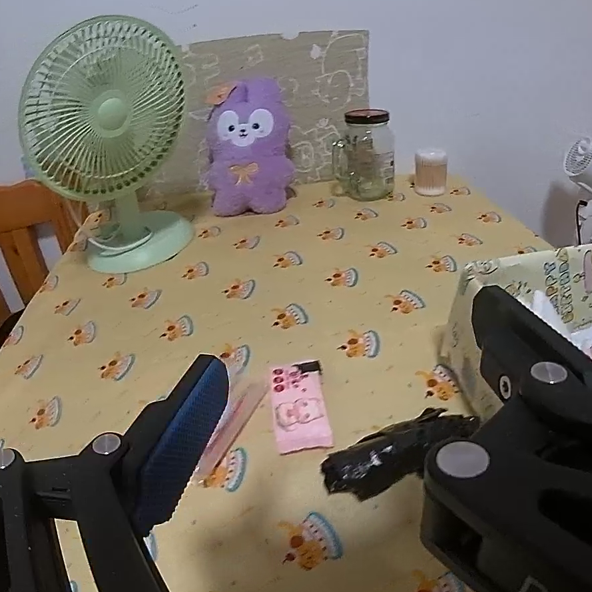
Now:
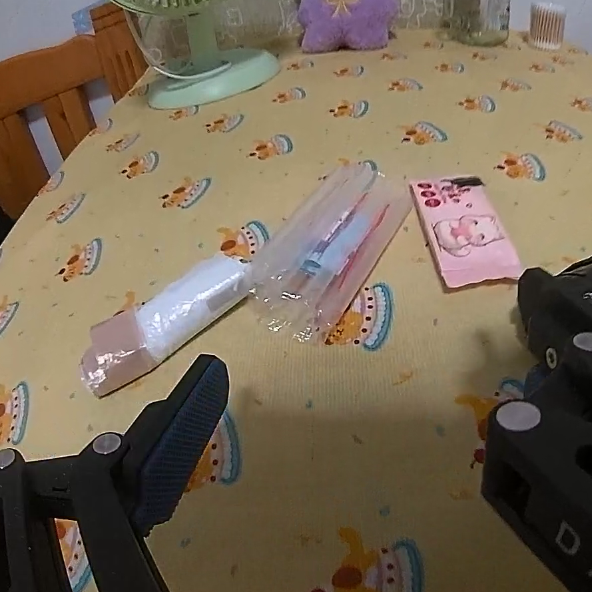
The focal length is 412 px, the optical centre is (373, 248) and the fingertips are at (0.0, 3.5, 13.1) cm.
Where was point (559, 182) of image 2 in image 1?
[388, 357]
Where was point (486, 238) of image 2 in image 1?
[310, 416]
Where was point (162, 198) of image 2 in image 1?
[100, 368]
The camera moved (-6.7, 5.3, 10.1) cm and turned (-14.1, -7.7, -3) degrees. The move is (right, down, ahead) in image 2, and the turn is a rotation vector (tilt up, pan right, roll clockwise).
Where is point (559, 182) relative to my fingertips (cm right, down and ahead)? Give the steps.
Match in image 1: (388, 357)
Lens distortion: too large to triangulate
Depth ~ 25.4 cm
Right of the camera ~ 12.5 cm
Down from the camera ~ -4.4 cm
Offset = (right, down, depth) - fingertips = (12.5, -4.4, 25.4) - (0.0, 3.5, 13.1) = (12.5, -7.9, 12.3) cm
Is that point where the fingertips would close? no
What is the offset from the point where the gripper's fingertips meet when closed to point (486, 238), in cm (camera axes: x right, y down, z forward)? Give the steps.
Match in image 1: (310, 416)
Lens distortion: too large to triangulate
Depth ~ 19.9 cm
Right of the camera = (x - centre x) * depth / focal length = (486 - 373) * 19.9 / 412 = 5.5 cm
Down from the camera = (y - centre y) * depth / focal length = (238 - 248) * 19.9 / 412 = -0.5 cm
Offset = (right, down, depth) - fingertips = (5.5, -0.5, 19.9) - (0.0, 3.5, 13.1) = (5.5, -4.0, 6.8) cm
Is that point where the fingertips would close? no
